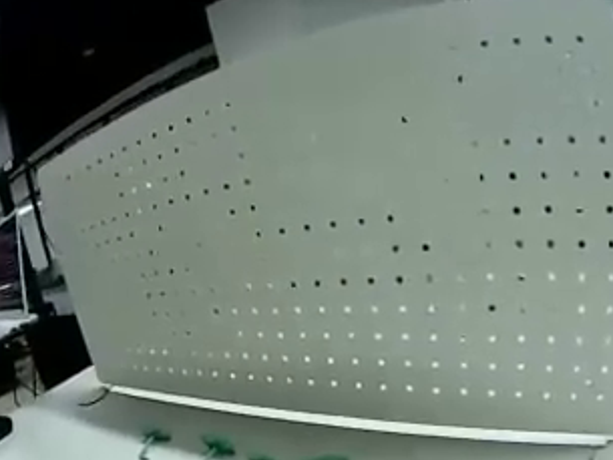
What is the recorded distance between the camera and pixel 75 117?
4185 mm

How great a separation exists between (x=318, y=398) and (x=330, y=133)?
26.1 cm

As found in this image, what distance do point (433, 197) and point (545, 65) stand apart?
0.480 feet

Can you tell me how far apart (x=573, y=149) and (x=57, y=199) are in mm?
617

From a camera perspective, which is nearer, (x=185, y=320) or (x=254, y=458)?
(x=254, y=458)

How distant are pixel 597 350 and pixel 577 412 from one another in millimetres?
60

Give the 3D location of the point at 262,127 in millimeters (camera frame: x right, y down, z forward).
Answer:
(-38, -95, 382)

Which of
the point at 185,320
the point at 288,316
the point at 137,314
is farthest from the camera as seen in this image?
the point at 137,314

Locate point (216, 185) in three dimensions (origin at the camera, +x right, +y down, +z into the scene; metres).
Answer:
(-0.088, -0.046, 0.417)

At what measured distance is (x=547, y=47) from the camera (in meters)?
0.265

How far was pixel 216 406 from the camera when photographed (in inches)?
19.06

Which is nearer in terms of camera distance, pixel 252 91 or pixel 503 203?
pixel 503 203

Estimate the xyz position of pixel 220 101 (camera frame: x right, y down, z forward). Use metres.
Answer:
(-0.078, -0.128, 0.395)

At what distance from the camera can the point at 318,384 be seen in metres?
0.409

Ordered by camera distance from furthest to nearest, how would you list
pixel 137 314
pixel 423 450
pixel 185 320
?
pixel 137 314 → pixel 185 320 → pixel 423 450

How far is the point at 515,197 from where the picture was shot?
29.9cm

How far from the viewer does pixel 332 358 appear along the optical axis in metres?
0.396

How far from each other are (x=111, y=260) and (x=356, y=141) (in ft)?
1.160

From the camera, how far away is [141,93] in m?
3.961

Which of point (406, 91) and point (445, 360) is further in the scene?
point (445, 360)

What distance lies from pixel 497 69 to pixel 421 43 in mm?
61

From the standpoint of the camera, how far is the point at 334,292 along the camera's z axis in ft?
1.256

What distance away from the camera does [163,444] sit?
409 millimetres
